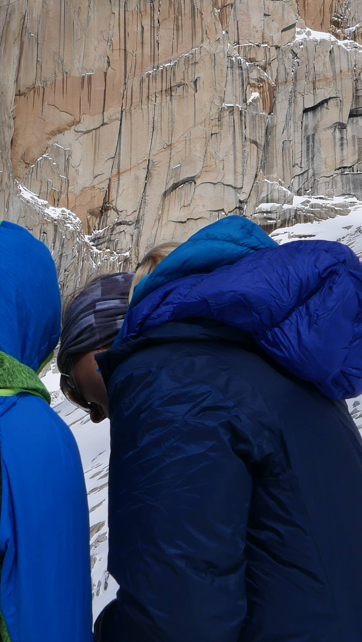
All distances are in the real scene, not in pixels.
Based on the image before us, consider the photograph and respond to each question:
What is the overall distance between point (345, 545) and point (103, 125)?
36503 millimetres

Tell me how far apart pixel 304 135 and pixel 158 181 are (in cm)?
681

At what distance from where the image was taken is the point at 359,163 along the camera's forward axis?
35215 millimetres

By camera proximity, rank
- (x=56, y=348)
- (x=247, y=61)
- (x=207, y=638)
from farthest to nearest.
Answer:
1. (x=247, y=61)
2. (x=56, y=348)
3. (x=207, y=638)

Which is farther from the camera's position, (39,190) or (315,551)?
(39,190)

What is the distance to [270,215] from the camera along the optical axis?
113ft

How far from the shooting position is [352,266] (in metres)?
1.89

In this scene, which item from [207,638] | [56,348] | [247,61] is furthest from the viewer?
[247,61]

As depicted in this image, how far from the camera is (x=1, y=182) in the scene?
37481mm

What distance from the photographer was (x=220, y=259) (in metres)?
1.93

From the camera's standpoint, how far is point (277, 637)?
5.74 feet

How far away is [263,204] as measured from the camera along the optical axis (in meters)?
34.9

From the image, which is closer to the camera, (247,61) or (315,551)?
(315,551)

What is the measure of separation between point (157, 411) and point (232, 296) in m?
0.28

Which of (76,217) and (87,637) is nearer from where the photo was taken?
(87,637)

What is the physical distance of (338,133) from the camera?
35.5 m

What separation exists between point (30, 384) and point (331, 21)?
130ft

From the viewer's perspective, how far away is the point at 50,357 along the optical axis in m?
2.08

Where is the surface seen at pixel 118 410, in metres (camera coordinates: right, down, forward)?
(-0.14, 0.19, 1.80)

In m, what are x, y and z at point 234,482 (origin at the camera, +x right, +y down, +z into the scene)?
(0.11, 0.32, 1.71)

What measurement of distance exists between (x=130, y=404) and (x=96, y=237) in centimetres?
3465

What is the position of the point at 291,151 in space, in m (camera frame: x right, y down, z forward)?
(4.87, -7.51, 35.59)

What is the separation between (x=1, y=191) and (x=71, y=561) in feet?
122
